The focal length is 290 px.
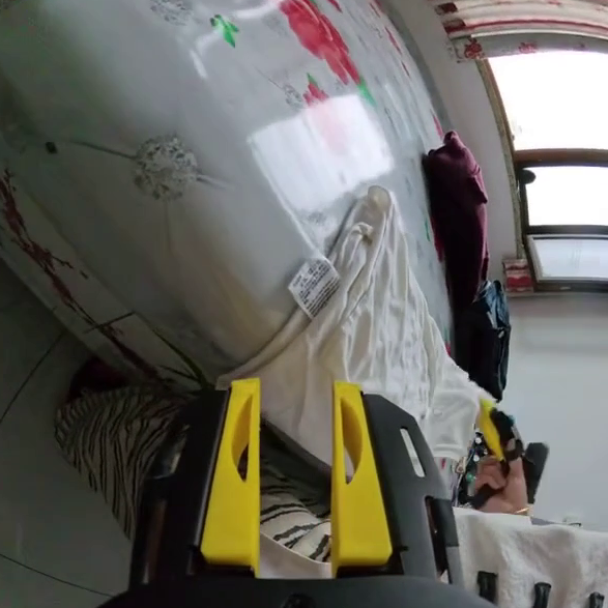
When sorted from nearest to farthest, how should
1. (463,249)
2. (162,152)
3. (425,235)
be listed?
1. (162,152)
2. (425,235)
3. (463,249)

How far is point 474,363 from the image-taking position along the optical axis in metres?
0.97

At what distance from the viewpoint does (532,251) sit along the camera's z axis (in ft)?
6.94

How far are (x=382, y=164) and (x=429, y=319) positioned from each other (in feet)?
0.98

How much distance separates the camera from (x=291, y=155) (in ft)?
0.81

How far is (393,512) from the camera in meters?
0.06

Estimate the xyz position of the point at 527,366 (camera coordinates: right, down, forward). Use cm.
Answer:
(172.5, 37.0, 181.6)

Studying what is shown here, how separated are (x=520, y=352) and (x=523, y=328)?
0.26 m

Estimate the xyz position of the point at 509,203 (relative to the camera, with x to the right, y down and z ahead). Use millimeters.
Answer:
(1599, -902, 1981)

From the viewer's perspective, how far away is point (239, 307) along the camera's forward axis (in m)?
0.22

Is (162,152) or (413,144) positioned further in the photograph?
(413,144)

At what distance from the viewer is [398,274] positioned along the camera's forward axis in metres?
0.36

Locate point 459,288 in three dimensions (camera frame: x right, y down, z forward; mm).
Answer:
(562, -80, 990)

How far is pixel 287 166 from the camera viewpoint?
0.24 meters

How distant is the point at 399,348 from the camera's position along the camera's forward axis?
0.38m

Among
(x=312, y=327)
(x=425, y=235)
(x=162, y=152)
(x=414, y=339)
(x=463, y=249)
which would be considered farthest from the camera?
(x=463, y=249)

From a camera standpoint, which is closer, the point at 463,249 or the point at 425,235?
the point at 425,235

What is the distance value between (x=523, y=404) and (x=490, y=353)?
1245 millimetres

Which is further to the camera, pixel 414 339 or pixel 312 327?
pixel 414 339

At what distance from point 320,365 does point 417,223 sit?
1.655 feet

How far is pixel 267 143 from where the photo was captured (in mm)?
222

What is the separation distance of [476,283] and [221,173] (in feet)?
3.24

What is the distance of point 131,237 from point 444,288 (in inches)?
34.40
